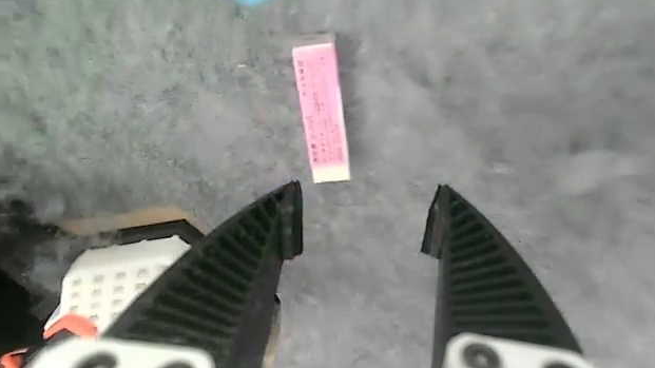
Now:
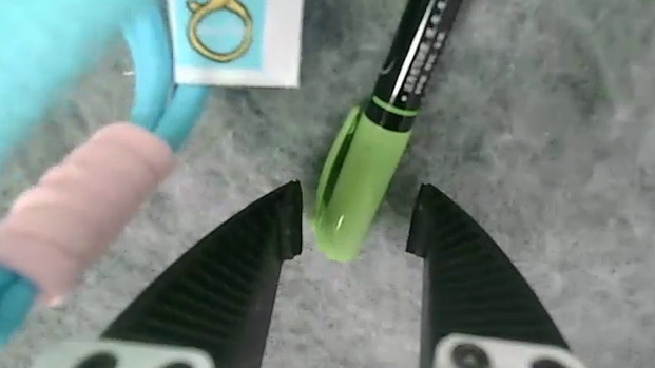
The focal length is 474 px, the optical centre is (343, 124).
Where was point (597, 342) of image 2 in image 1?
[525, 97]
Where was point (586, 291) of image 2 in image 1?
[519, 44]
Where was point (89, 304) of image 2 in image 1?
[133, 23]
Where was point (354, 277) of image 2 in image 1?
[346, 14]
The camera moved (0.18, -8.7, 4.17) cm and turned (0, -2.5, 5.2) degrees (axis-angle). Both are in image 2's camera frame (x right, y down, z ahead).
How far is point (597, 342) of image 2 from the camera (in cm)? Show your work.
Match in image 1: (525, 97)
Lens distortion: small
With the camera's turn undone = (525, 97) rotated by (0, 2.5, -5.2) degrees = (546, 79)
Shift in y = 79 − 342 = -263 px
Pixels from centre = 79 − 124 = -45 px
Depth = (focal length × move down − pixels from centre × move ahead) / shift = (474 × (-8.7) − (-45) × 4.17) / (-263) = (-4123.8 − (-187.65)) / (-263) = -3936.15 / (-263) = 15.0 cm
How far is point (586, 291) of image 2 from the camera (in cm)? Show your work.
Match in image 1: (519, 44)
Lens distortion: small
With the camera's turn undone = (519, 44) rotated by (0, 2.5, -5.2) degrees = (535, 26)
Shift in y = 26 − 291 = -265 px
Pixels from centre = 26 − 124 = -98 px
Depth = (focal length × move down − pixels from centre × move ahead) / shift = (474 × (-8.7) − (-98) × 4.17) / (-265) = (-4123.8 − (-408.66)) / (-265) = -3715.14 / (-265) = 14.0 cm
